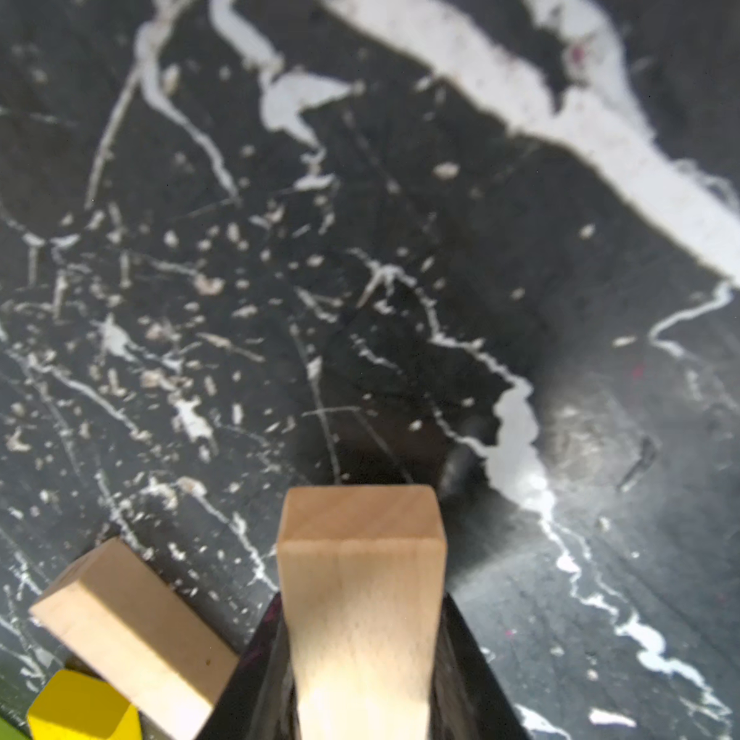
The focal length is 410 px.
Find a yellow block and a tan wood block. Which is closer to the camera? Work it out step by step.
Yellow block: pixel (80, 710), depth ≈ 12.6 cm
Tan wood block: pixel (359, 546), depth ≈ 6.8 cm
Compare the depths: 6.8 < 12.6
Answer: tan wood block
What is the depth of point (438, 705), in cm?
8.4
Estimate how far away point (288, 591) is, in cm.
7.1
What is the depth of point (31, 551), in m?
0.124
